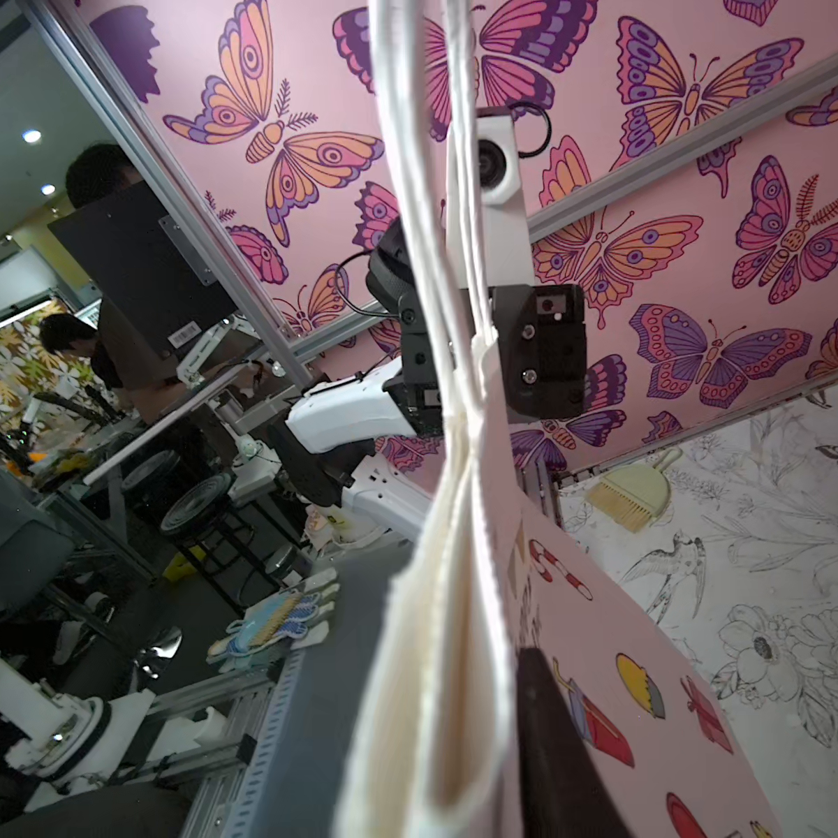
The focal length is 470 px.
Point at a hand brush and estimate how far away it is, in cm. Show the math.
Pixel: (628, 496)
Endpoints: (611, 517), (677, 448)
Size in the image = √((677 − 611)² + (517 − 448)²) = 95 px
Physical size ≈ 15.3 cm
Distance from the camera = focal length × physical size / size in the image = 470 × 15.3 / 95 = 75.7 cm
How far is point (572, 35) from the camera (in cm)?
57.3
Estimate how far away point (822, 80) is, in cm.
57.5
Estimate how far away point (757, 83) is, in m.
0.59
